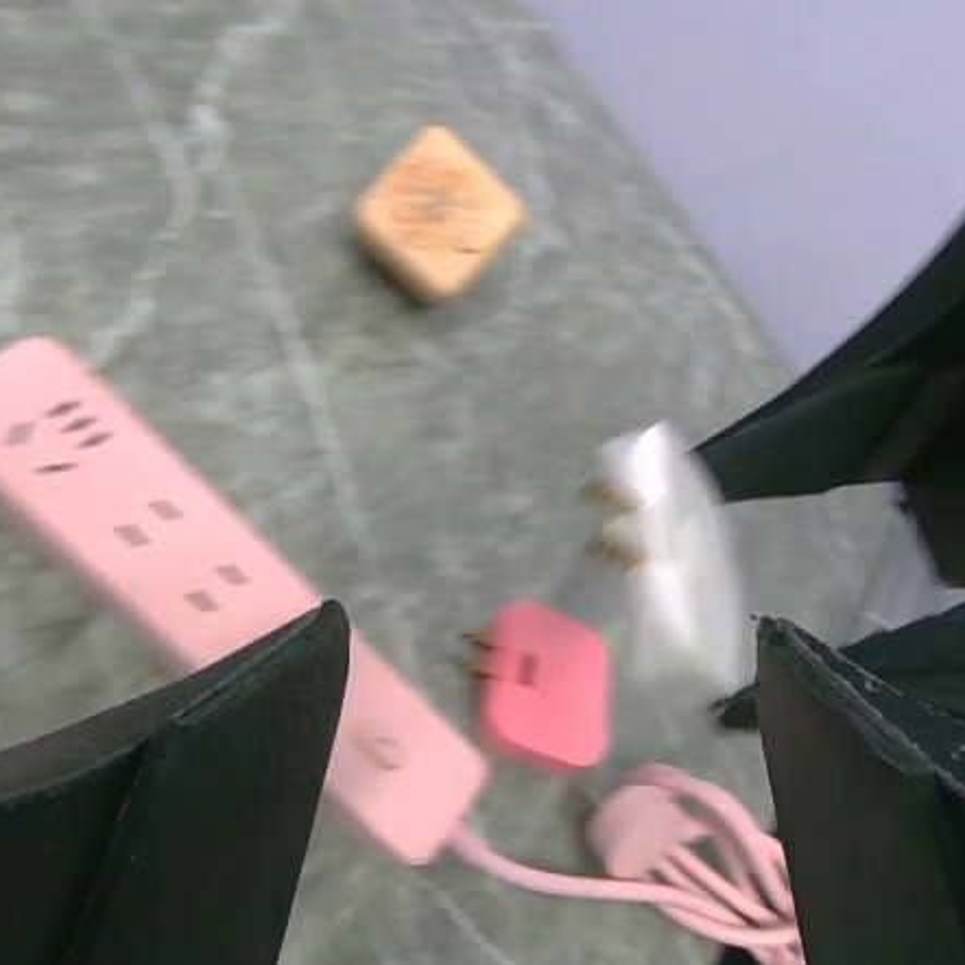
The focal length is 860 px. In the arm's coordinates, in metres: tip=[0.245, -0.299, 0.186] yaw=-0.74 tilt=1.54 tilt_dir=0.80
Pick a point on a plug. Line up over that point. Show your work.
Plug: pixel (544, 666)
Where the gripper would land: (201, 847)
Offset right in the image ≈ 0.112 m
Offset up in the image ≈ 0.093 m
Image right, in the arm's axes = (cos(yaw), sin(yaw)) = (cos(-0.74), sin(-0.74)) = (0.738, -0.674)
Image up, in the arm's axes = (-sin(yaw), cos(yaw)) = (0.674, 0.738)
Move = offset right × image right + offset up × image up = 0.112 × (0.738, -0.674) + 0.093 × (0.674, 0.738) = (0.145, -0.007) m
New position = tip + move = (0.245, -0.299) + (0.145, -0.007) = (0.390, -0.306) m
Length of the move = √(0.145² + (-0.007)²) = 0.145 m
Lined up already (within 0.02 m)? 0.145 ≥ 0.02, so no
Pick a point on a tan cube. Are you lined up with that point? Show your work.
Tan cube: pixel (437, 217)
Where the gripper would land: (201, 847)
Offset right in the image ≈ 0.007 m
Offset up in the image ≈ 0.254 m
Image right, in the arm's axes = (cos(yaw), sin(yaw)) = (cos(-0.74), sin(-0.74)) = (0.738, -0.674)
Image up, in the arm's axes = (-sin(yaw), cos(yaw)) = (0.674, 0.738)
Move = offset right × image right + offset up × image up = 0.007 × (0.738, -0.674) + 0.254 × (0.674, 0.738) = (0.176, 0.183) m
New position = tip + move = (0.245, -0.299) + (0.176, 0.183) = (0.421, -0.116) m
Length of the move = √(0.176² + 0.183²) = 0.254 m
Lined up (within 0.02 m)? 0.254 ≥ 0.02, so no
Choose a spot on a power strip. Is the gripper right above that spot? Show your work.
Power strip: pixel (44, 435)
Where the gripper would land: (201, 847)
Offset right in the image ≈ -0.085 m
Offset up in the image ≈ 0.094 m
Image right, in the arm's axes = (cos(yaw), sin(yaw)) = (cos(-0.74), sin(-0.74)) = (0.738, -0.674)
Image up, in the arm's axes = (-sin(yaw), cos(yaw)) = (0.674, 0.738)
Move = offset right × image right + offset up × image up = -0.085 × (0.738, -0.674) + 0.094 × (0.674, 0.738) = (0.001, 0.127) m
New position = tip + move = (0.245, -0.299) + (0.001, 0.127) = (0.246, -0.172) m
Length of the move = √(0.001² + 0.127²) = 0.127 m
Lined up (within 0.02 m)? 0.127 ≥ 0.02, so no
